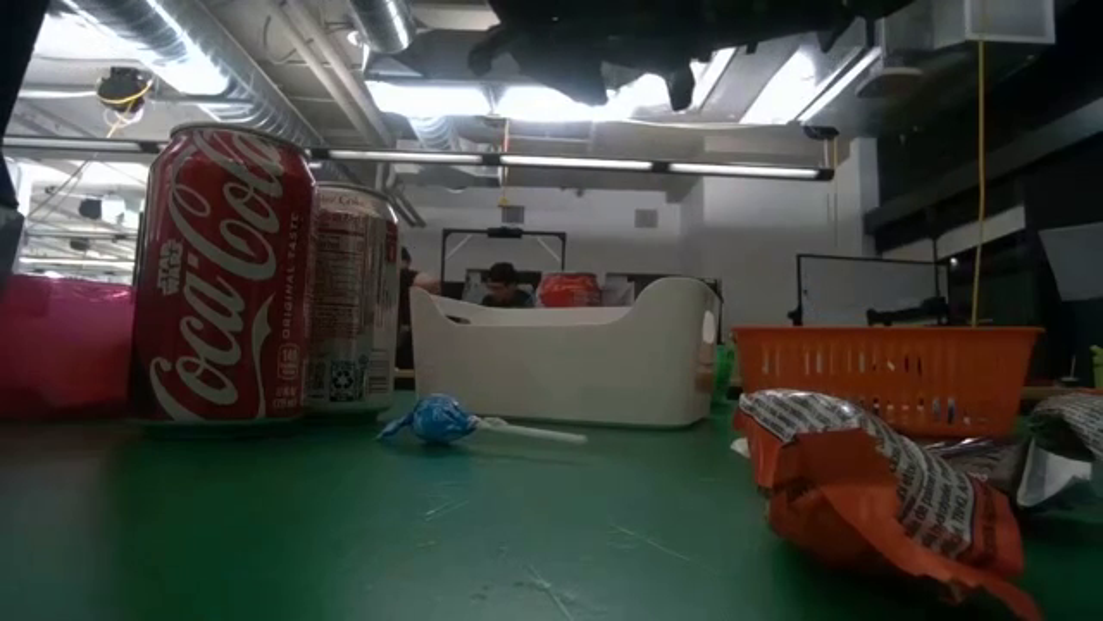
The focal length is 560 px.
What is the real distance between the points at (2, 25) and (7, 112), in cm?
5.8
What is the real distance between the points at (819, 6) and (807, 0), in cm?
1.2
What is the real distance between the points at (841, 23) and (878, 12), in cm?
4.8
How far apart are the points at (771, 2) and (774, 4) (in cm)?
0.3
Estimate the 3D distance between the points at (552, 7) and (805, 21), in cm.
22.5
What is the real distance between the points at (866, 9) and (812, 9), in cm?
5.4
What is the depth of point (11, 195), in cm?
40.2
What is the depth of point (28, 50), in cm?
40.6
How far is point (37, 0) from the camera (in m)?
0.40
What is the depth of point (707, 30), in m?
0.48
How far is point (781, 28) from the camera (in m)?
0.49
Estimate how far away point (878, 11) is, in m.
0.49
